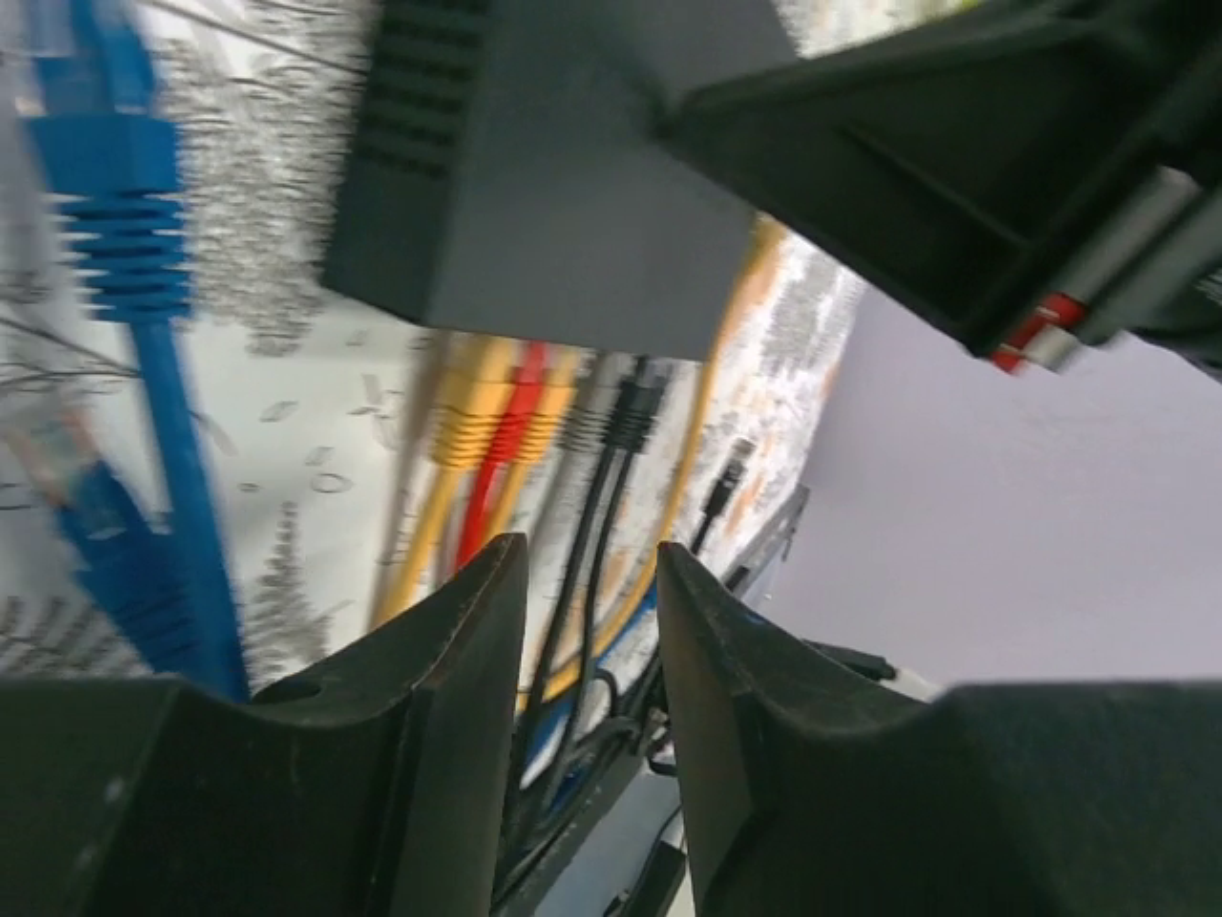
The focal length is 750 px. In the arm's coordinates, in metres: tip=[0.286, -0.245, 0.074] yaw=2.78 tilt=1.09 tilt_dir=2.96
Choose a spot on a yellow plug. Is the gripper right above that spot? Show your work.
Yellow plug: at (468, 430)
Spot straight below the gripper: (386, 474)
Error right in the picture ~ 0.011 m
Error up in the picture ~ 0.010 m
Picture right, in the arm's axes = (cos(yaw), sin(yaw)) = (cos(2.78), sin(2.78)) = (-0.935, 0.354)
Picture up, in the arm's axes = (-sin(yaw), cos(yaw)) = (-0.354, -0.935)
Move = error right * picture right + error up * picture up = 0.011 * (-0.935, 0.354) + 0.010 * (-0.354, -0.935) = (-0.014, -0.005) m
Target = tip + move = (0.286, -0.245) + (-0.014, -0.005) = (0.272, -0.250) m
Distance to move = sqrt((-0.014)**2 + (-0.005)**2) = 0.015 m
Lined up (within 0.02 m)? 0.015 < 0.02, so yes
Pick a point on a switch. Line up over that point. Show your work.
Switch: at (554, 172)
Spot straight below the gripper: (386, 474)
Error right in the picture ~ 0.030 m
Error up in the picture ~ 0.062 m
Picture right, in the arm's axes = (cos(yaw), sin(yaw)) = (cos(2.78), sin(2.78)) = (-0.935, 0.354)
Picture up, in the arm's axes = (-sin(yaw), cos(yaw)) = (-0.354, -0.935)
Move = error right * picture right + error up * picture up = 0.030 * (-0.935, 0.354) + 0.062 * (-0.354, -0.935) = (-0.050, -0.047) m
Target = tip + move = (0.286, -0.245) + (-0.050, -0.047) = (0.236, -0.292) m
Distance to move = sqrt((-0.050)**2 + (-0.047)**2) = 0.069 m
Lined up before moving (within 0.02 m)? 0.069 >= 0.02, so no
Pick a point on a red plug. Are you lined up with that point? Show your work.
Red plug: at (512, 411)
Spot straight below the gripper: (386, 474)
Error right in the picture ~ 0.027 m
Error up in the picture ~ 0.005 m
Picture right, in the arm's axes = (cos(yaw), sin(yaw)) = (cos(2.78), sin(2.78)) = (-0.935, 0.354)
Picture up, in the arm's axes = (-sin(yaw), cos(yaw)) = (-0.354, -0.935)
Move = error right * picture right + error up * picture up = 0.027 * (-0.935, 0.354) + 0.005 * (-0.354, -0.935) = (-0.027, 0.005) m
Target = tip + move = (0.286, -0.245) + (-0.027, 0.005) = (0.259, -0.240) m
Distance to move = sqrt((-0.027)**2 + 0.005**2) = 0.027 m
Lined up (within 0.02 m)? 0.027 >= 0.02, so no
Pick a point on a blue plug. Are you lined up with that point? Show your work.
Blue plug: at (115, 211)
Spot straight below the gripper: (386, 474)
Error right in the picture ~ -0.039 m
Error up in the picture ~ 0.076 m
Picture right, in the arm's axes = (cos(yaw), sin(yaw)) = (cos(2.78), sin(2.78)) = (-0.935, 0.354)
Picture up, in the arm's axes = (-sin(yaw), cos(yaw)) = (-0.354, -0.935)
Move = error right * picture right + error up * picture up = -0.039 * (-0.935, 0.354) + 0.076 * (-0.354, -0.935) = (0.010, -0.085) m
Target = tip + move = (0.286, -0.245) + (0.010, -0.085) = (0.296, -0.330) m
Distance to move = sqrt(0.010**2 + (-0.085)**2) = 0.086 m
Lined up (within 0.02 m)? 0.086 >= 0.02, so no
